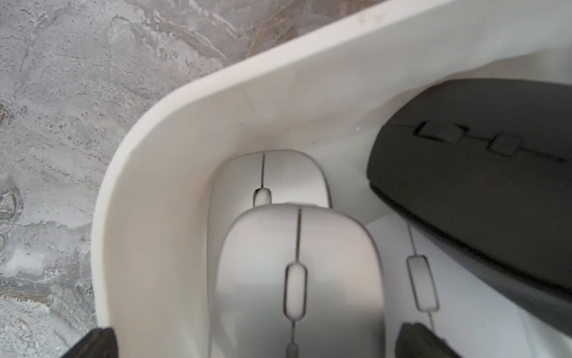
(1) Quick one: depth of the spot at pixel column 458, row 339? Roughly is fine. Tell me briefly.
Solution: Around 12cm.
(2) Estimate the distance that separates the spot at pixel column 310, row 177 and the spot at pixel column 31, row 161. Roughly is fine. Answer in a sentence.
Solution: I get 18cm.
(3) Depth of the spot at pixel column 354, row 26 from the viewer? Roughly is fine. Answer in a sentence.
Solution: It's 8cm away.
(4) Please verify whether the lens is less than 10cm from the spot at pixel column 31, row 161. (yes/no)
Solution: No.
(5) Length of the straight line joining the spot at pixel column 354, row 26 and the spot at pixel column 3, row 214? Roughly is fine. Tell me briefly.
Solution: roughly 24cm
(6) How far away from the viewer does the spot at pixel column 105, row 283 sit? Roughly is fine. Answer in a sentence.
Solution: The spot at pixel column 105, row 283 sits about 9cm away.
